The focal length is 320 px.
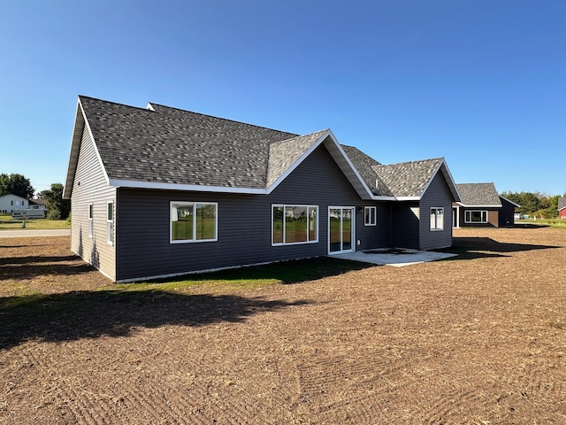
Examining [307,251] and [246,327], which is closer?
[246,327]

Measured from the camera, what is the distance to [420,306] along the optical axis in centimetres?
743

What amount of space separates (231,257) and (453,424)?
32.5 ft

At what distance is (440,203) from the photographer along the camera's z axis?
19.7 metres

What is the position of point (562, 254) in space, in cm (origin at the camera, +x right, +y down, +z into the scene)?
(1473, 222, 1683)

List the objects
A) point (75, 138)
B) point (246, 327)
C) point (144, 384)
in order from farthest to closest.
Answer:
point (75, 138), point (246, 327), point (144, 384)

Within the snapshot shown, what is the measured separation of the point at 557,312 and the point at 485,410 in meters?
5.24

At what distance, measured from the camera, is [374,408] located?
337cm

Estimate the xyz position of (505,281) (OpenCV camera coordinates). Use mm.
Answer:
(7181, 2213, 10289)

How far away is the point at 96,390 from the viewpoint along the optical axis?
12.3 ft

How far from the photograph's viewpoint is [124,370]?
14.0 feet

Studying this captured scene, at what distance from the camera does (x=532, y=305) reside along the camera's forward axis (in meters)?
7.59

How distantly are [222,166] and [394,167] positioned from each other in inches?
503

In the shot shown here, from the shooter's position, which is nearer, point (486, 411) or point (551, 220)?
point (486, 411)

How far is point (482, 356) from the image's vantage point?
4.71m

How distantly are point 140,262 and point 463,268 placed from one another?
1201 cm

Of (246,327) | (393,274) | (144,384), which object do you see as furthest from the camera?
(393,274)

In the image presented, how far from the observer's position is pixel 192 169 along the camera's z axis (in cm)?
1152

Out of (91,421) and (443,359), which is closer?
(91,421)

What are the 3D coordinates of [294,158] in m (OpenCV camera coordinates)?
(0.48, -2.34, 13.70)

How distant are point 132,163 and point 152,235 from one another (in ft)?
7.97

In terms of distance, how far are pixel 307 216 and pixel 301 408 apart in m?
11.8

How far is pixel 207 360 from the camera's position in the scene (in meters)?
4.57
